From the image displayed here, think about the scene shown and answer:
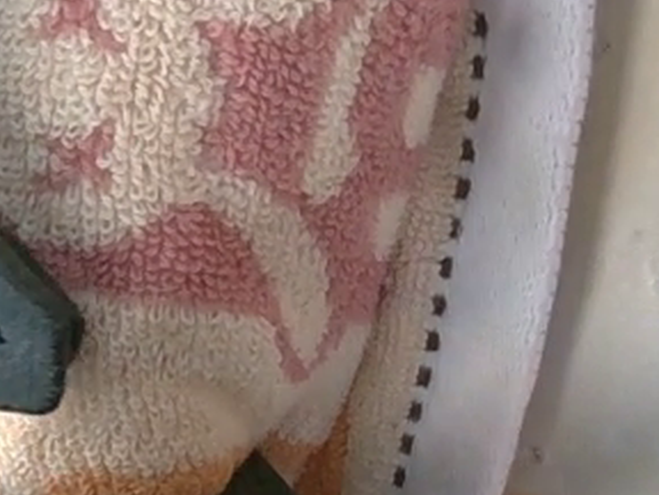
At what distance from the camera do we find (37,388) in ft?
0.310

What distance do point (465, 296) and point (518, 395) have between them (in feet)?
0.044

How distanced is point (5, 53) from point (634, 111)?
0.068 m

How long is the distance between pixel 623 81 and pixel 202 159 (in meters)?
0.050

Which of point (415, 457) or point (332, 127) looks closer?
point (332, 127)

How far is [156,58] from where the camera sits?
0.094 meters

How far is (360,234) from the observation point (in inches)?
4.37

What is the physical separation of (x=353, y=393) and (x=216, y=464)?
3.0cm

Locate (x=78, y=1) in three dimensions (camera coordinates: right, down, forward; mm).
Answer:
(-24, -23, 92)

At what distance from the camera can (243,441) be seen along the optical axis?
11.0 centimetres

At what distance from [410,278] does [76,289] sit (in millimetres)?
47

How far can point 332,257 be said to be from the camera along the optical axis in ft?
0.358

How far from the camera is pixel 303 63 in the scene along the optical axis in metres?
0.099

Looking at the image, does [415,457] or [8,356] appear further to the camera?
[415,457]

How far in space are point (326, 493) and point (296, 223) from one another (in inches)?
1.77

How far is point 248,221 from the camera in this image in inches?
3.96

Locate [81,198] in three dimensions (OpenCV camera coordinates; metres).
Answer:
(-0.025, -0.005, 0.096)

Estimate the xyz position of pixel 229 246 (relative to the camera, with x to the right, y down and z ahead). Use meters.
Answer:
(-0.010, 0.000, 0.100)

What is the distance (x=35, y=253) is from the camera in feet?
0.317

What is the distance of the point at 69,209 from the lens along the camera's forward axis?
3.77 inches
